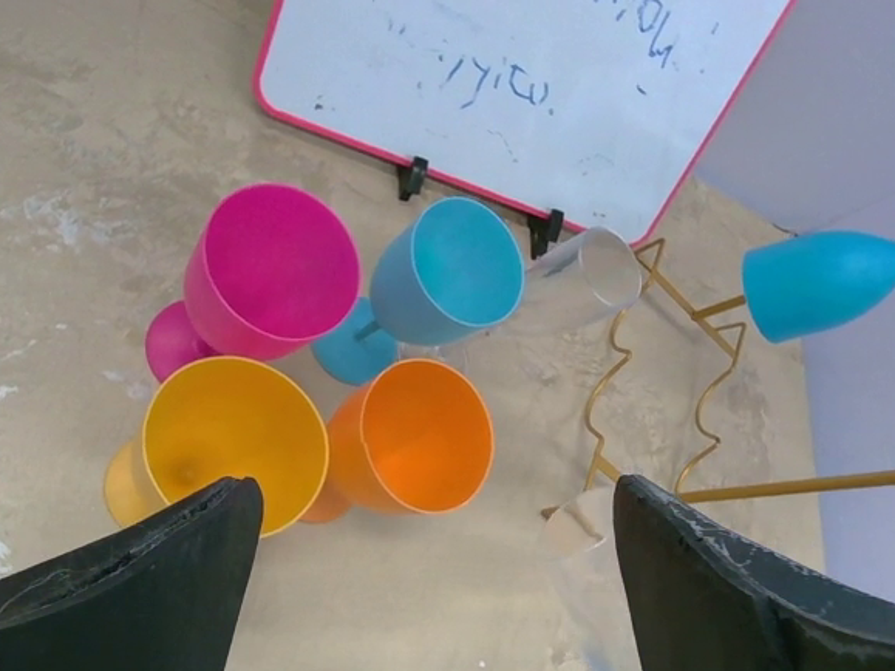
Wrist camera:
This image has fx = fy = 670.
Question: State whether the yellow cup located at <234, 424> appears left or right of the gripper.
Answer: left

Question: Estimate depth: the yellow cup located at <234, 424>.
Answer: 36.0 cm

